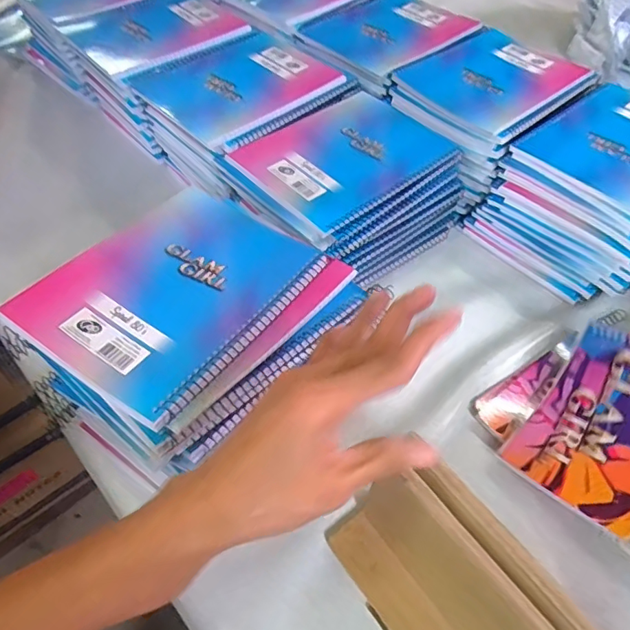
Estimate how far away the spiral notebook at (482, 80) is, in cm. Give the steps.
Edges: (392, 81), (594, 75)
Physical span ≈ 23.7 cm
Apparent span = √((594 - 392)² + (81 - 75)²) = 202 px
Focal length ≈ 520 px
Distance from the camera = focal length · physical span / apparent span = 520 · 23.7 / 202 = 61.0 cm
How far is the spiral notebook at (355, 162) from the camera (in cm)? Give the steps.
Edges: (226, 161), (457, 147)
Physical span ≈ 23.8 cm
Apparent span = √((457 - 226)² + (161 - 147)²) = 231 px
Distance from the camera = focal length · physical span / apparent span = 520 · 23.8 / 231 = 53.6 cm
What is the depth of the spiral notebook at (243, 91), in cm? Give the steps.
Edges: (129, 81), (355, 85)
Physical span ≈ 25.5 cm
Apparent span = √((355 - 129)² + (85 - 81)²) = 226 px
Distance from the camera = focal length · physical span / apparent span = 520 · 25.5 / 226 = 58.7 cm
